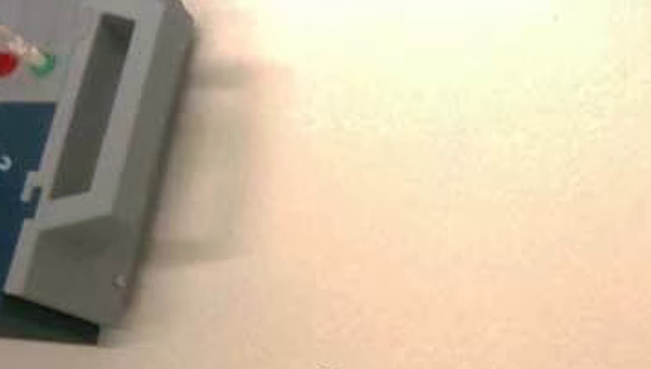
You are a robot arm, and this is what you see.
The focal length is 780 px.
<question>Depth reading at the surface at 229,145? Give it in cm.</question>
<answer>around 43.1 cm</answer>
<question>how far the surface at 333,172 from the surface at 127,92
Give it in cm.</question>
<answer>around 10.7 cm</answer>
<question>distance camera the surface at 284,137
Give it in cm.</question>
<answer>around 42.0 cm</answer>
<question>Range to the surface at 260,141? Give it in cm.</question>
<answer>around 42.5 cm</answer>
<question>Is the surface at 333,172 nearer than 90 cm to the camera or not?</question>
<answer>yes</answer>
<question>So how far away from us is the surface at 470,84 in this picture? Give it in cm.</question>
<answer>around 39.5 cm</answer>
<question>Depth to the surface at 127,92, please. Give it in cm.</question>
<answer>around 41.1 cm</answer>
